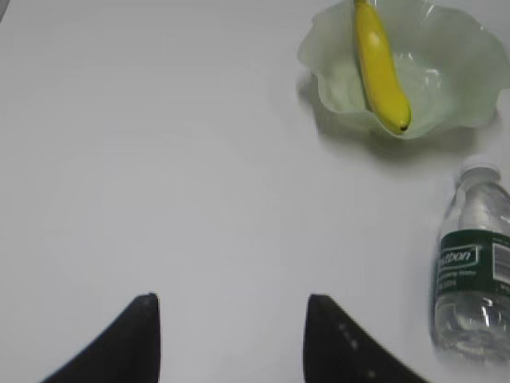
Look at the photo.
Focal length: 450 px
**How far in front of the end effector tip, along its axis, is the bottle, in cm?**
Approx. 18.6 centimeters

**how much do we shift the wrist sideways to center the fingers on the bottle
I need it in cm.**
17.6 centimeters right

